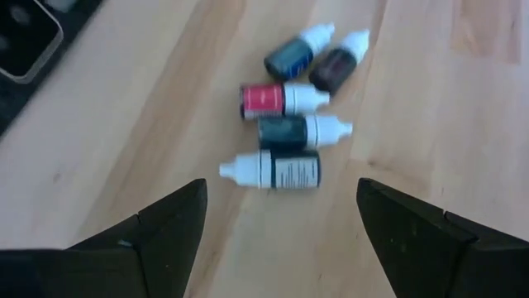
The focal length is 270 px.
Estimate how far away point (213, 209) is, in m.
0.135
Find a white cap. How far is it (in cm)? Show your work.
Position in the image: (316, 36)
Opposite edges: (313, 26), (327, 44)
Size in the image = sqrt((327 - 313)**2 + (44 - 26)**2) = 23 px
Actual size ~ 1.3 cm
Depth = focal length * actual size / size in the image = 270 * 1.3 / 23 = 15.3 cm
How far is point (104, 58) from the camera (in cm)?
16.9
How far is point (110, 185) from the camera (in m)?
0.140
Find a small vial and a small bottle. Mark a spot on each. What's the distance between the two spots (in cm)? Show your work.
Small vial: at (333, 69), depth ~ 14.6 cm
Small bottle: at (289, 60), depth ~ 14.8 cm
Gap in the image plane ~ 2.4 cm
Depth gap = 14.8 - 14.6 = 0.2 cm
Straight-line distance = sqrt(gap in the image plane**2 + depth gap**2) = sqrt(2.4**2 + 0.2**2) = 2.4 cm
